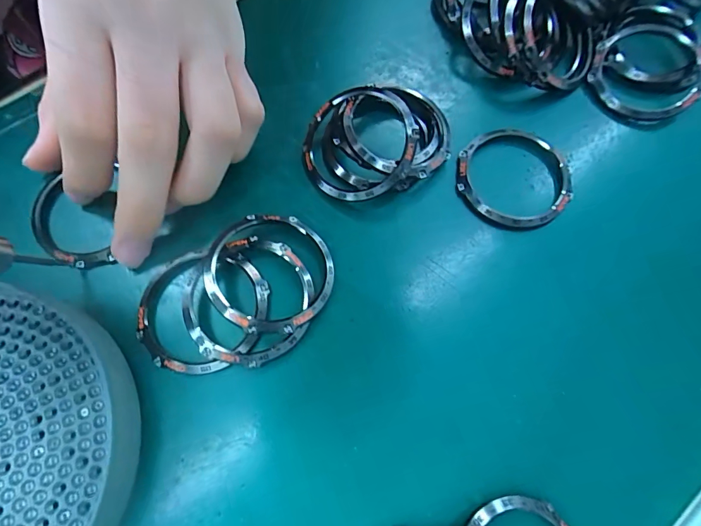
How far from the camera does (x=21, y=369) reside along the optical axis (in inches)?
5.25

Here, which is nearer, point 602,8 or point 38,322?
point 38,322

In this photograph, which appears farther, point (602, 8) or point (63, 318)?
point (602, 8)

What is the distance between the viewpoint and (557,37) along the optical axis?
0.188m

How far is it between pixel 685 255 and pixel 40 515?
23.9 cm

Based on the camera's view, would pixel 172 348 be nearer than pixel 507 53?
Yes

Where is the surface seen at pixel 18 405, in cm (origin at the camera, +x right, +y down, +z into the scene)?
(-11.0, 4.7, 12.9)

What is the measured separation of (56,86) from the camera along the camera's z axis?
0.124 meters

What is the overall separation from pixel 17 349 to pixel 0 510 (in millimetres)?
49

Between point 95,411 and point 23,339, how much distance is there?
0.039 metres

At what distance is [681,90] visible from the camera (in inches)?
7.15

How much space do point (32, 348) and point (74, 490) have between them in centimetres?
5.0

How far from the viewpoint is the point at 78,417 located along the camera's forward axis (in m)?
0.129

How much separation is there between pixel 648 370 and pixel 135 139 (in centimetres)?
23.0

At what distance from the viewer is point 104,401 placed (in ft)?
0.430

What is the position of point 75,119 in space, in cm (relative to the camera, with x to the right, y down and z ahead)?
(-8.8, -4.6, 12.5)

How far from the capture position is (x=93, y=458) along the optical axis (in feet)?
0.409

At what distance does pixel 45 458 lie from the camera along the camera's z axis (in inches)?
4.88

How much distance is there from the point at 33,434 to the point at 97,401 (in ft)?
0.069

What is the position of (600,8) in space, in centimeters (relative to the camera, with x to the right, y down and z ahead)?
(11.5, -11.7, 17.9)

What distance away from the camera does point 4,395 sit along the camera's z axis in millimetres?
130
